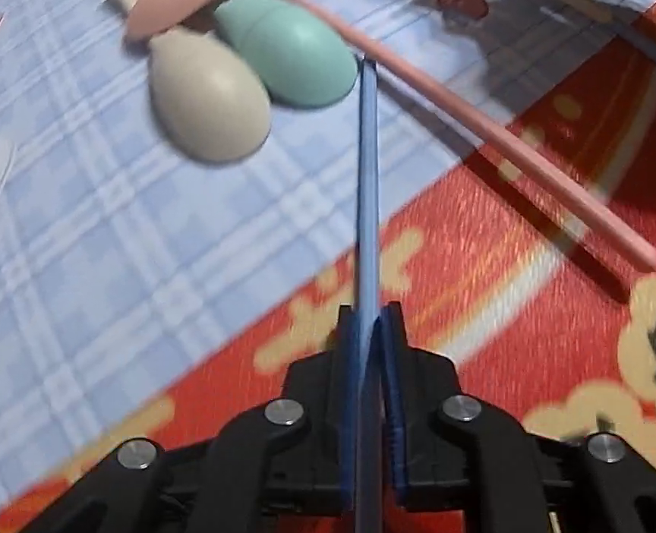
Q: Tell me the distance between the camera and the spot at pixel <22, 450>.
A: Roughly 4.9 inches.
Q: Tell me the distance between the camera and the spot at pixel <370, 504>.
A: Roughly 4.2 inches.
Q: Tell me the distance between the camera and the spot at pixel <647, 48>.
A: Roughly 6.5 inches.
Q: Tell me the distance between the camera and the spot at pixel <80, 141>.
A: Roughly 6.6 inches.
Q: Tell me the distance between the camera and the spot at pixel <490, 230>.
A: Roughly 5.5 inches.
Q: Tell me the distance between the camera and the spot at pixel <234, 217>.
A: Roughly 5.9 inches.
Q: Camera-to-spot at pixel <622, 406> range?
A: Roughly 4.6 inches.
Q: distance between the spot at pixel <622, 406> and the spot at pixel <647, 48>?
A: Roughly 6.5 inches.
